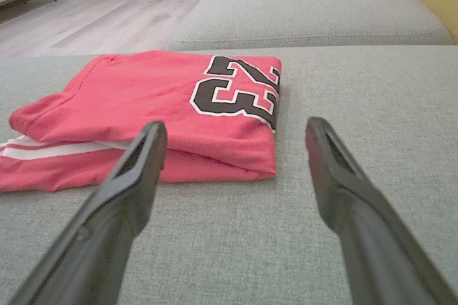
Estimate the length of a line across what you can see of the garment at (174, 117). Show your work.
Actual size ~ 20.4 cm
Edge pixels: (11, 126), (276, 112)
Size in pixels = sqrt((276 - 11)**2 + (126 - 112)**2) = 265 px
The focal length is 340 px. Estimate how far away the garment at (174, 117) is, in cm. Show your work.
Distance = focal length * actual size / size in pixels = 340 * 20.4 / 265 = 26.2 cm
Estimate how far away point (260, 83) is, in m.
0.292
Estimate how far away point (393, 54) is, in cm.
41.4
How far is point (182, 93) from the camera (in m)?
0.277
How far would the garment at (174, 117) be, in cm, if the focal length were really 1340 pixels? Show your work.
Distance = focal length * actual size / size in pixels = 1340 * 20.4 / 265 = 103.2 cm
